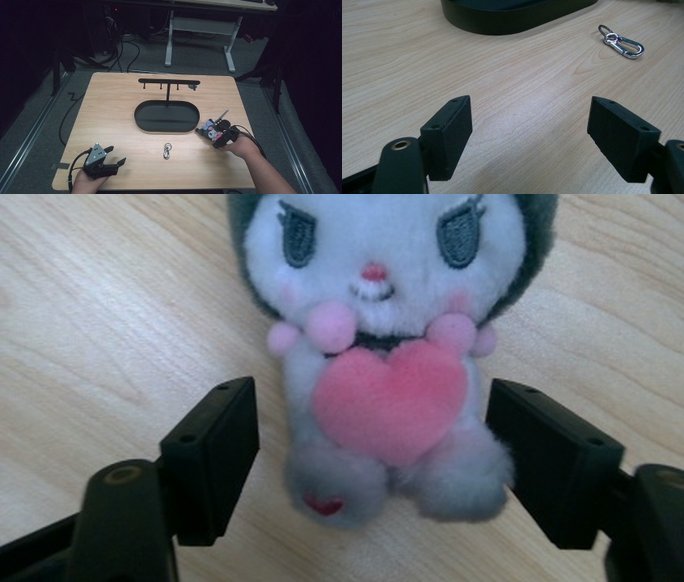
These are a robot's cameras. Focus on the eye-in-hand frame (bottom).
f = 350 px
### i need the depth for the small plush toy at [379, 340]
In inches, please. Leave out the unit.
2.5

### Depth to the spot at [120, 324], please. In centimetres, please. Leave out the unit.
11.1

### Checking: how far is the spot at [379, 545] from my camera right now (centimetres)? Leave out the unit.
12.9

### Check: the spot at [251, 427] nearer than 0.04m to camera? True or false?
False.

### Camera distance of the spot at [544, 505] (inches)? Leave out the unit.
2.9

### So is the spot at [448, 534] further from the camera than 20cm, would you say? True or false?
False.

